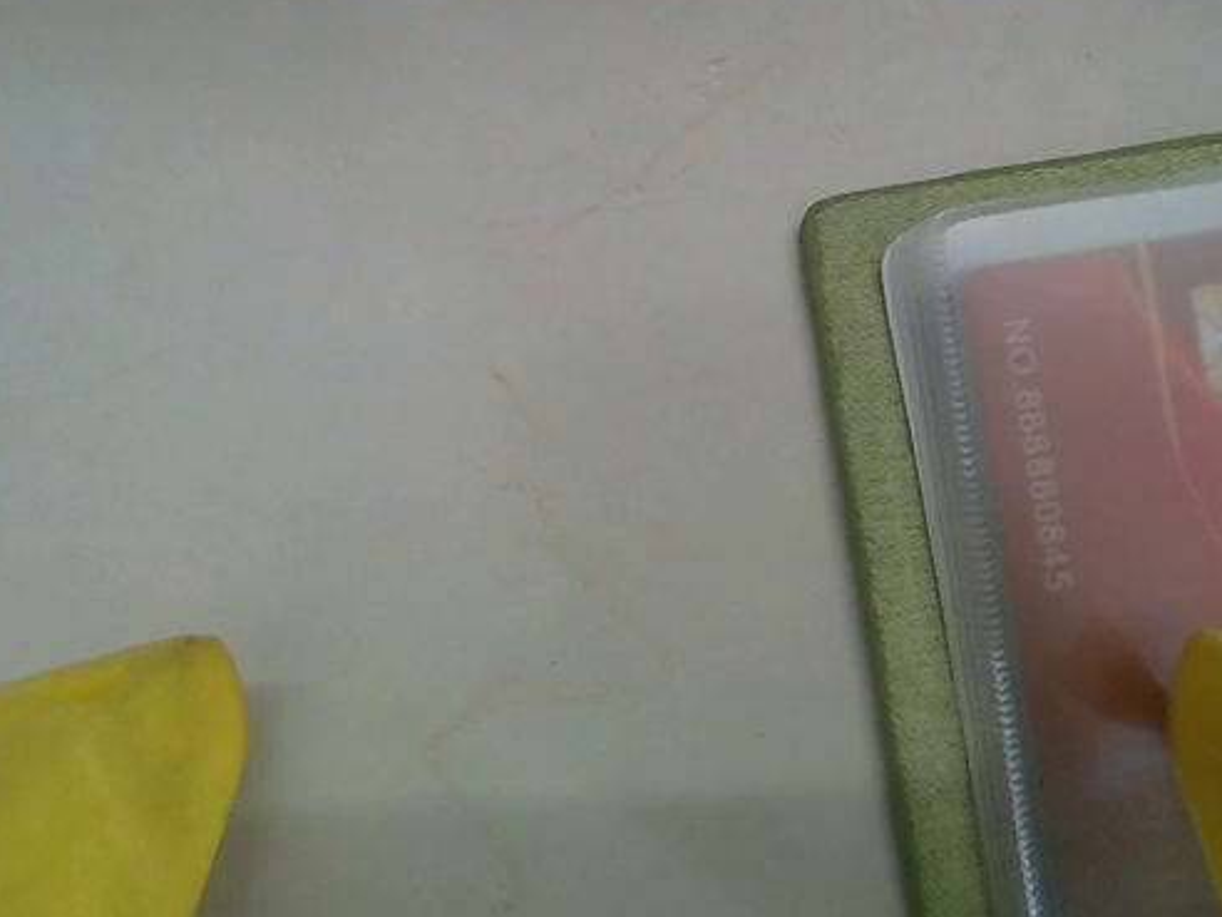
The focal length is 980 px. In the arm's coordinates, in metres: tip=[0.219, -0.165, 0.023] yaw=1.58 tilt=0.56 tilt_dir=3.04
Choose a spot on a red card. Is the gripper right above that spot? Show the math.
Red card: pixel (1158, 475)
Going straight down, the gripper lands at: (696, 658)
Error right in the picture ≈ 0.046 m
Error up in the picture ≈ 0.019 m
Picture right, in the arm's axes = (cos(yaw), sin(yaw)) = (cos(1.58), sin(1.58)) = (-0.009, 1.000)
Picture up, in the arm's axes = (-sin(yaw), cos(yaw)) = (-1.000, -0.009)
Move = error right × picture right + error up × picture up = 0.046 × (-0.009, 1.000) + 0.019 × (-1.000, -0.009) = (-0.019, 0.046) m
New position = tip + move = (0.219, -0.165) + (-0.019, 0.046) = (0.200, -0.119) m
Distance to move = √((-0.019)² + 0.046²) = 0.050 m
Lined up (within 0.02 m)? 0.050 ≥ 0.02, so no
